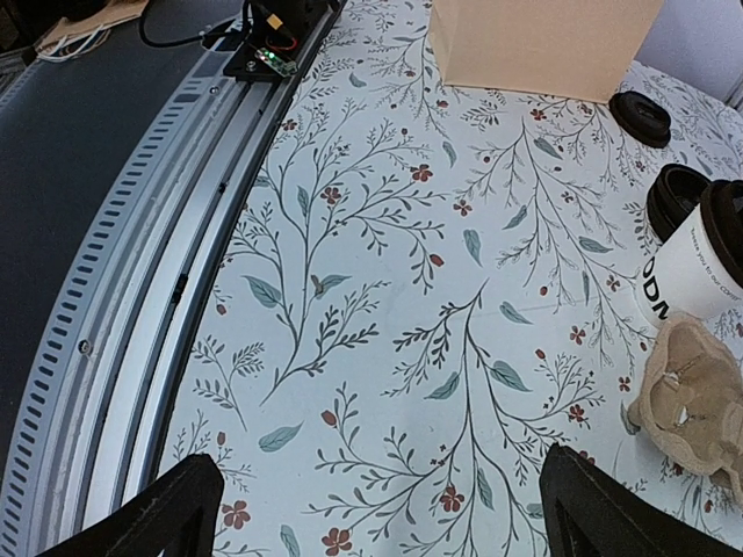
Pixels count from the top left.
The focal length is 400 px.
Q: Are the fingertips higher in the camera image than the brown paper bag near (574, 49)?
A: No
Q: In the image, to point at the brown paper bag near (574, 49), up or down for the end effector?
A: Up
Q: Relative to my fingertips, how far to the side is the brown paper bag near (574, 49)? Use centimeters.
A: 20.7 centimetres to the right
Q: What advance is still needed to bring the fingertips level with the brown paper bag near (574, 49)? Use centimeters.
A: 33.1 centimetres
